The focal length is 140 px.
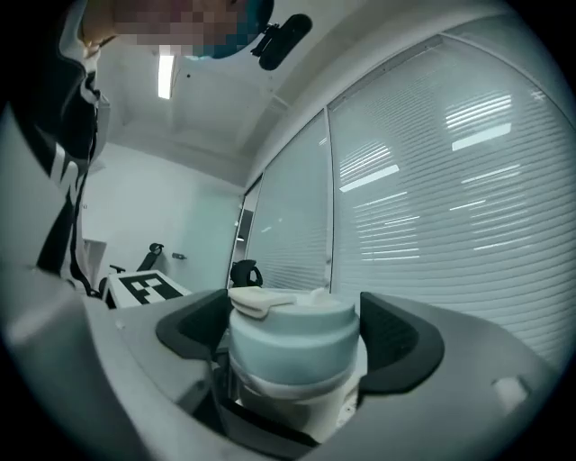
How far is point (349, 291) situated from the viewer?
0.449m

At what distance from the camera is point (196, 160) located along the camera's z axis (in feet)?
6.838

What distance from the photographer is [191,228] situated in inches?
74.41

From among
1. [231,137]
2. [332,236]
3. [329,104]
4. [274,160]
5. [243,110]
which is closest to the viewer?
[332,236]

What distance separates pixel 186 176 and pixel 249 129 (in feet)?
4.629

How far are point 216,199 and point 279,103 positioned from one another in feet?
6.182

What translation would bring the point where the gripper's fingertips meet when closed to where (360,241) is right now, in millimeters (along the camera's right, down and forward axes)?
(263, 3, 368)

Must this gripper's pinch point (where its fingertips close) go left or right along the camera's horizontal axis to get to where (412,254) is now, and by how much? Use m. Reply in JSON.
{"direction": "right", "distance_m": 0.362}

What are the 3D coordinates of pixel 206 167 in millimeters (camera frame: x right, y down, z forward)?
(-1575, -1109, 2180)

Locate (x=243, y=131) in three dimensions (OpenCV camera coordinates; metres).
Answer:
(-0.899, -1.794, 2.176)

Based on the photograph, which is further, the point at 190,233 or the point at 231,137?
the point at 231,137

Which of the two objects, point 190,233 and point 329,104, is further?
point 190,233

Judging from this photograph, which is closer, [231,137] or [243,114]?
[243,114]

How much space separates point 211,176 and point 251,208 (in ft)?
3.186

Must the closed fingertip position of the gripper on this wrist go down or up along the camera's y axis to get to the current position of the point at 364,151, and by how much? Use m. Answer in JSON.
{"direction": "up", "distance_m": 0.403}

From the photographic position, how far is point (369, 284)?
40.2 cm

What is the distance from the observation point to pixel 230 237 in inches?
88.04

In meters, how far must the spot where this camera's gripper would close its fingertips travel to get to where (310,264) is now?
0.562

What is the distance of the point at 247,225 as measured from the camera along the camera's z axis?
242.5 centimetres

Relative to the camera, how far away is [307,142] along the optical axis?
1.005 metres

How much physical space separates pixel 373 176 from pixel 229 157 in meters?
2.825

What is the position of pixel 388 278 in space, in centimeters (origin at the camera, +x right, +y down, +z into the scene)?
(30.1, 16.2, 35.8)

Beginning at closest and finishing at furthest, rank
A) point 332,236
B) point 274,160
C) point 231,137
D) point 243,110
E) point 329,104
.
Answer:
point 332,236 → point 329,104 → point 274,160 → point 243,110 → point 231,137

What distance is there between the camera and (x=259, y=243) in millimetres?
1212

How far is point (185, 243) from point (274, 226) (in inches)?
67.22

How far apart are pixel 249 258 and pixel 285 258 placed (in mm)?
641

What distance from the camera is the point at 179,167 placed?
6.206ft
